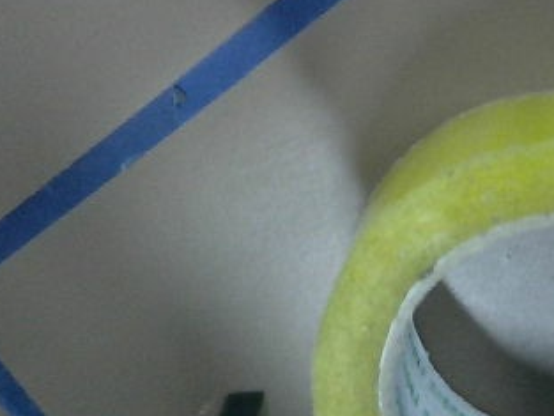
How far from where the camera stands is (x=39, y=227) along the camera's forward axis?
238mm

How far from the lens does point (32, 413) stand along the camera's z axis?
260 mm

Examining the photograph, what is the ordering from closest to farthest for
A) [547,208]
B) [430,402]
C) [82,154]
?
1. [547,208]
2. [430,402]
3. [82,154]

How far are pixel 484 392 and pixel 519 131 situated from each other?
89 millimetres

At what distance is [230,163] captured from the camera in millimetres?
218

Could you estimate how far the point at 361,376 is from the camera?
0.173 meters

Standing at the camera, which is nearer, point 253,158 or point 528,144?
point 528,144

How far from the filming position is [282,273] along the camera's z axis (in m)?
0.225

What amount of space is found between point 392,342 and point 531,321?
0.060 m

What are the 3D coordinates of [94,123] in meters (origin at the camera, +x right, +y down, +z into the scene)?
(-0.048, -0.023, 0.224)

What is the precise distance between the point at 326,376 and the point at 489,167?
58 millimetres

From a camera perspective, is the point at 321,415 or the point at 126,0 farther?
the point at 126,0

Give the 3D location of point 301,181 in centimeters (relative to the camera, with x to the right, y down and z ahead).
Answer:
(0.7, -0.7, 21.5)

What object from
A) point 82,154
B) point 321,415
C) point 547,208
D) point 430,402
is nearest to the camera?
point 547,208

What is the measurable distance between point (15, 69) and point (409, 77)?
0.344ft

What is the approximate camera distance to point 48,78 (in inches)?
8.76

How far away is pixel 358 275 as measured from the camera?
16.6 cm

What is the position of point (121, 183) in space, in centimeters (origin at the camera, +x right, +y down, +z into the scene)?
(-4.2, -0.7, 22.8)

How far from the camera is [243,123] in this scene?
8.40 inches

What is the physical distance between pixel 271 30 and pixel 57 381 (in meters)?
0.124

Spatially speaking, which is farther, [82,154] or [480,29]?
[82,154]

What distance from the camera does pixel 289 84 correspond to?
20.7cm

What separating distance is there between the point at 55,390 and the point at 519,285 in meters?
0.139
